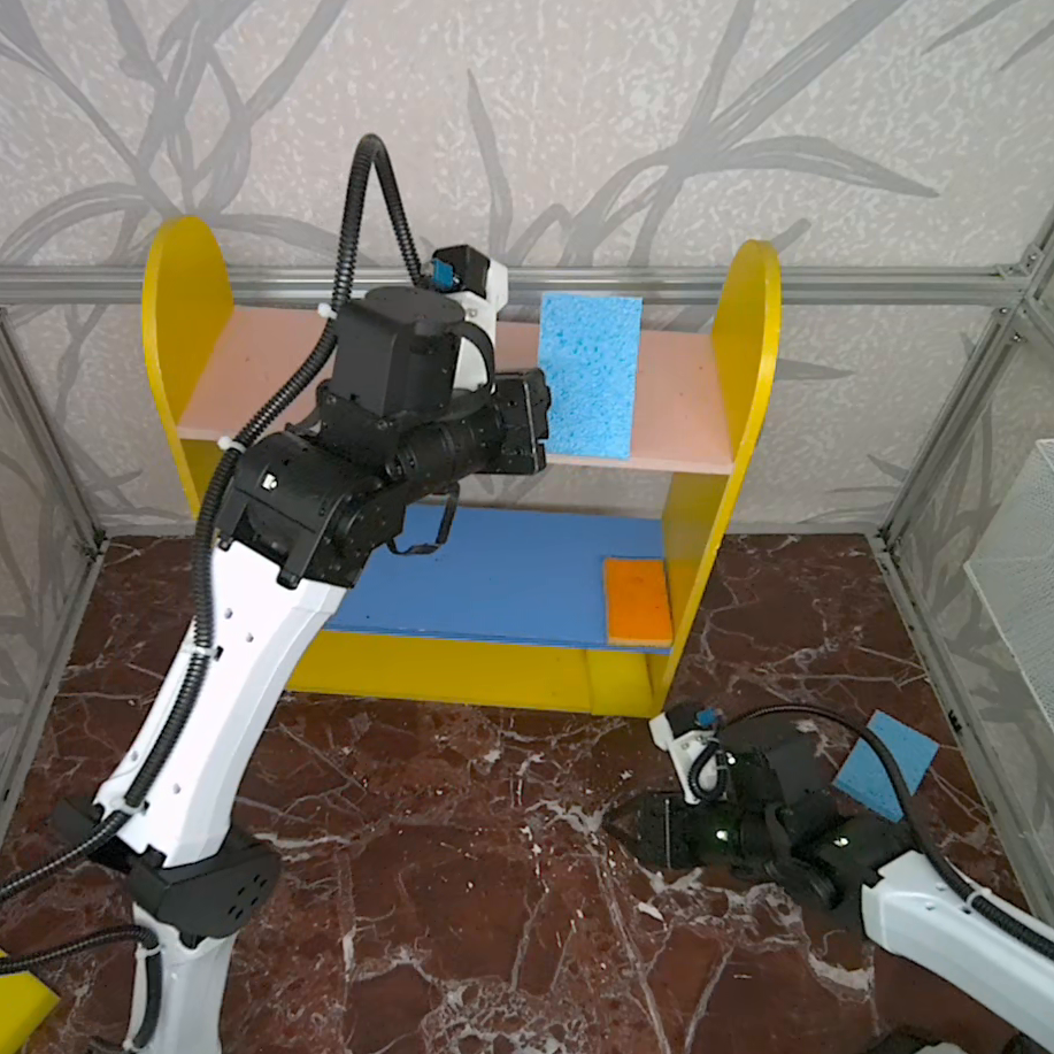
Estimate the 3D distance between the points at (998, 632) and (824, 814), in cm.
36.9
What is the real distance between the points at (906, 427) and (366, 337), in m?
0.974
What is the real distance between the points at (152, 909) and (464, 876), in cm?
50.3
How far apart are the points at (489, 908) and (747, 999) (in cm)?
26.8
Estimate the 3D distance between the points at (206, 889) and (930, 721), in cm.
91.4
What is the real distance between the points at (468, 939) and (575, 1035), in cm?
13.6
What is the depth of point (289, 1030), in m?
0.814
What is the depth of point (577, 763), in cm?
100.0
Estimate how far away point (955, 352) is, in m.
1.061
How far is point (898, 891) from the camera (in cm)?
56.7
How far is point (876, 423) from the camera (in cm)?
114.9
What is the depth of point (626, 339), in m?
0.643
